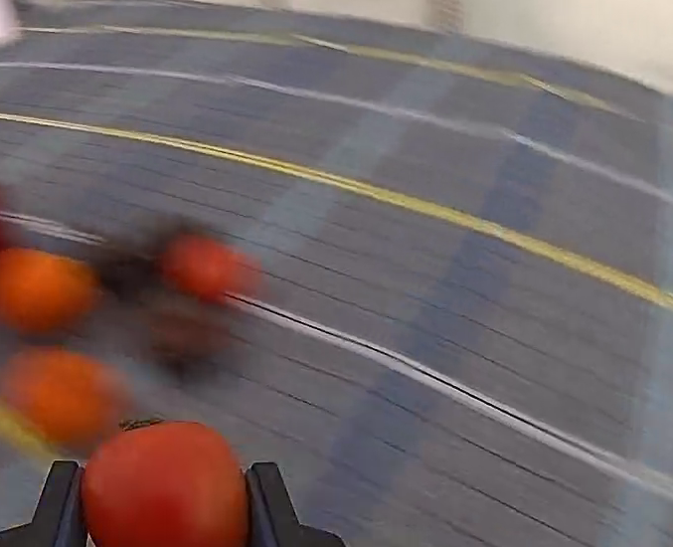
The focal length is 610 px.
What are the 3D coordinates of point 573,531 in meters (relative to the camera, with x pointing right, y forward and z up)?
(0.087, 0.189, -0.084)

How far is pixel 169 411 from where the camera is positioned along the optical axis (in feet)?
0.74

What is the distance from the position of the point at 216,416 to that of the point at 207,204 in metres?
0.15

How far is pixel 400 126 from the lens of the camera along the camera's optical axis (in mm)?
408

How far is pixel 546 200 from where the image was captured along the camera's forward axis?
34.2 cm

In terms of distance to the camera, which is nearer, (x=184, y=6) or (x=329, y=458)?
(x=329, y=458)

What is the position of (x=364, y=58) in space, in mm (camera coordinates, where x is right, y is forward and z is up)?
(32, 513, 186)

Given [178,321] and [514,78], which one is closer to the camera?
[178,321]

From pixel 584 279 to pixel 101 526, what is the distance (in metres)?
0.26

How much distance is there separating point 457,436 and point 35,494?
0.16 metres

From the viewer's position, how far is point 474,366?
0.25 metres

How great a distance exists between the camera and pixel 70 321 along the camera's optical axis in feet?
0.83

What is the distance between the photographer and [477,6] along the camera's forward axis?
84.0 centimetres

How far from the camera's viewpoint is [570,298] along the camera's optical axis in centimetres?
27.9

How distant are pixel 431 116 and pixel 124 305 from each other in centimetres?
25.7

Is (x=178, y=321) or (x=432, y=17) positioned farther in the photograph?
(x=432, y=17)

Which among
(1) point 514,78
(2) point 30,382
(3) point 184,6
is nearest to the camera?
(2) point 30,382

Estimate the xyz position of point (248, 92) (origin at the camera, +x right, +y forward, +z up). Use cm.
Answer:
(-6.3, 45.6, 13.9)

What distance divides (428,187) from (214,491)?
0.27 metres

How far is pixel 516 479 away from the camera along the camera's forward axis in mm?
205

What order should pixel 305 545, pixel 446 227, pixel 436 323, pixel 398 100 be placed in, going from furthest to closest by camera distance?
1. pixel 398 100
2. pixel 446 227
3. pixel 436 323
4. pixel 305 545

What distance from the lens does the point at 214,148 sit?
384 millimetres

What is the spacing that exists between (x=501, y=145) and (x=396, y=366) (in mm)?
209
